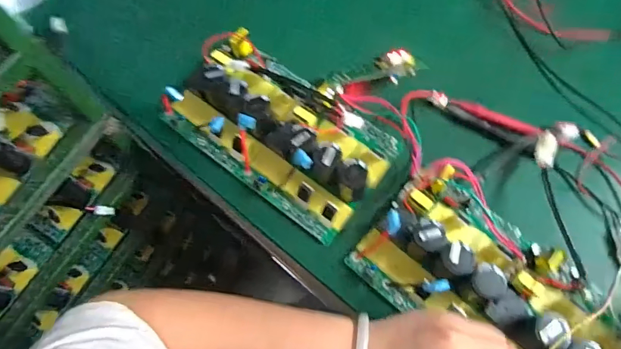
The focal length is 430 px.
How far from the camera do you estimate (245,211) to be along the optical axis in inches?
18.78

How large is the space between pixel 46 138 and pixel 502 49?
1.755ft

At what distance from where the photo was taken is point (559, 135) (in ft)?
1.475

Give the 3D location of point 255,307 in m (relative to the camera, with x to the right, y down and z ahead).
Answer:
(-0.048, 0.116, 0.372)

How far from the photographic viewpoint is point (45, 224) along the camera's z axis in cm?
55.6

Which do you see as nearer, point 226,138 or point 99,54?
point 226,138

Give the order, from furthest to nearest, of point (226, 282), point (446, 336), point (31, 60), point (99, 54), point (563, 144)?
1. point (226, 282)
2. point (99, 54)
3. point (563, 144)
4. point (31, 60)
5. point (446, 336)

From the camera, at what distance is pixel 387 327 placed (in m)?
0.351

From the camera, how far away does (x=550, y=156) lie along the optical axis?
0.423 meters

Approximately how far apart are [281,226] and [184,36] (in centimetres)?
31.0

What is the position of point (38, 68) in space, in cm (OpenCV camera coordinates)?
(-24.6, -9.6, 38.7)

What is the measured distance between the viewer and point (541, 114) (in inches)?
19.07

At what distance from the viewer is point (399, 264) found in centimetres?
41.5

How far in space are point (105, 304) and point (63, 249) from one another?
0.246 meters

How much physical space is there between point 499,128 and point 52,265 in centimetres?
54.8

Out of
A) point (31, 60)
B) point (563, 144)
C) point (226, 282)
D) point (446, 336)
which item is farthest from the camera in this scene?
point (226, 282)

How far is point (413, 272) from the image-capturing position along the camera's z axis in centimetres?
40.9

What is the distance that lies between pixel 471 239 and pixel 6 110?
0.502 metres

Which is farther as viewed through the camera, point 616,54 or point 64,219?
point 64,219

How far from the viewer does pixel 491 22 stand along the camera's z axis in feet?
1.723

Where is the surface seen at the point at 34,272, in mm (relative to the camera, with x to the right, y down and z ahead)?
(-353, 126, 548)

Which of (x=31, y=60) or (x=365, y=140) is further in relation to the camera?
(x=365, y=140)

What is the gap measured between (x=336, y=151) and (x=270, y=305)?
0.156 meters
